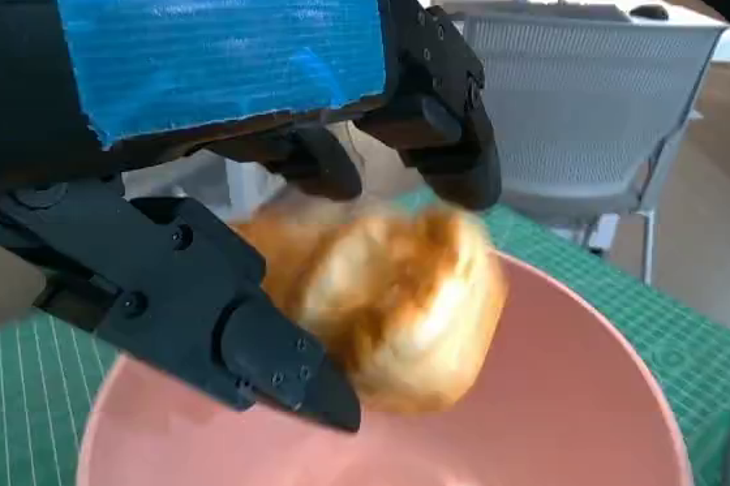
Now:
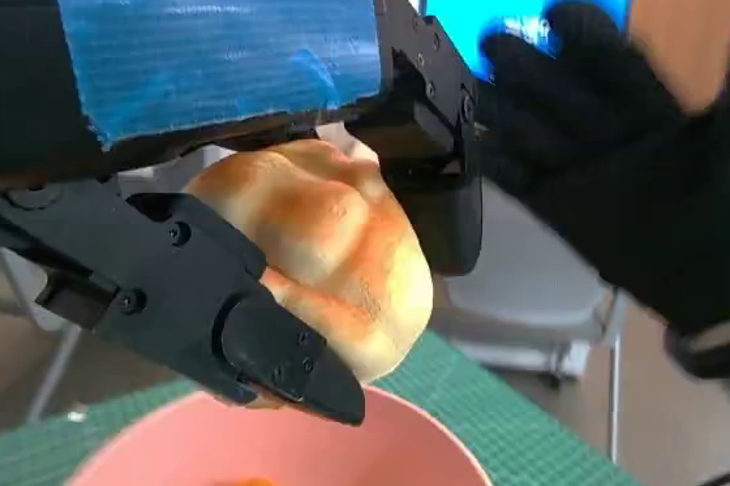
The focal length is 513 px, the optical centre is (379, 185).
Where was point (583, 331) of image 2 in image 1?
[619, 202]
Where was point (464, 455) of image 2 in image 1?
[569, 300]
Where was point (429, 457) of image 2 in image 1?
[523, 307]
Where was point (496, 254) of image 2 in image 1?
[529, 127]
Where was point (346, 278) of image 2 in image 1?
moved
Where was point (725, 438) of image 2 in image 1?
out of view
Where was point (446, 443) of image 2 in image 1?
[544, 290]
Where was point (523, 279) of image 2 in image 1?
[558, 152]
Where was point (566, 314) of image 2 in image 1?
[602, 186]
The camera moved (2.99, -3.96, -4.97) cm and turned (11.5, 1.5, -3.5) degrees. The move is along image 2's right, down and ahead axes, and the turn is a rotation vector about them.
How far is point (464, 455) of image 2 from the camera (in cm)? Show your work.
Same point in image 1: (569, 300)
Lens distortion: small
With the camera's turn undone = (569, 300) rotated by (-11.5, -1.5, 3.5) degrees = (556, 425)
Parallax in x = 556 - 464 = 92 px
Pixels from centre = 556 - 379 = 177 px
Depth = (focal length * move right - pixels from centre * move ahead) / parallax = (513 * 2.99 - 177 * (-4.97)) / 92 = (1533.87 - (-879.69)) / 92 = 2413.56 / 92 = 26.2 cm
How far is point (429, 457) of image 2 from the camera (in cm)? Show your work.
Same point in image 1: (523, 307)
Lens distortion: small
With the camera's turn undone = (523, 307) rotated by (-11.5, -1.5, 3.5) degrees = (507, 431)
Parallax in x = 507 - 429 = 78 px
Pixels from centre = 507 - 379 = 128 px
Depth = (focal length * move right - pixels from centre * move ahead) / parallax = (513 * 2.99 - 128 * (-4.97)) / 78 = (1533.87 - (-636.16)) / 78 = 2170.03 / 78 = 27.8 cm
